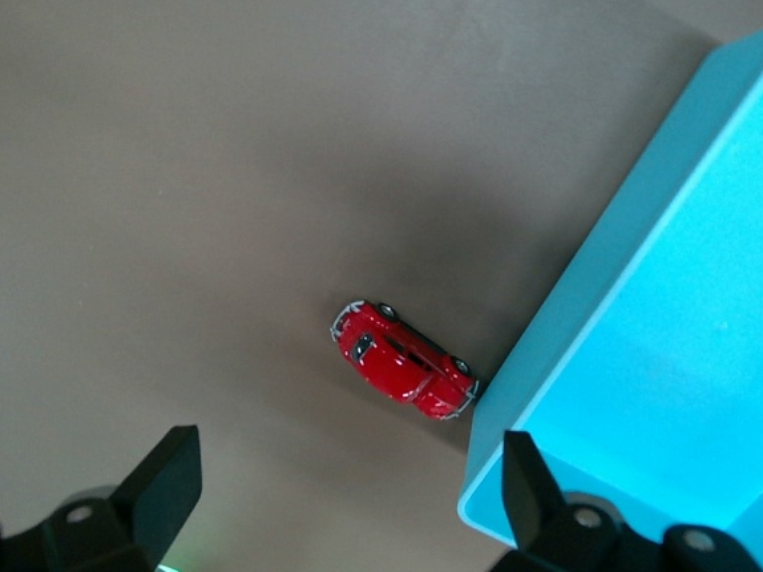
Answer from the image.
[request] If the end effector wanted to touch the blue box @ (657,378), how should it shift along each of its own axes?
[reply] Right by 20.8 centimetres, down by 5.4 centimetres and forward by 20.2 centimetres
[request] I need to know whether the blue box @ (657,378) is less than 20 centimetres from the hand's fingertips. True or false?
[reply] False
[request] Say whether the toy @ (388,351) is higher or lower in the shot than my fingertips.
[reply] Higher
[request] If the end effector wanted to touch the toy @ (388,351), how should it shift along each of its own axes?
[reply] Right by 1.2 centimetres, down by 3.0 centimetres and forward by 19.3 centimetres
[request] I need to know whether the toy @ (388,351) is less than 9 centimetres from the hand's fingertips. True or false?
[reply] False
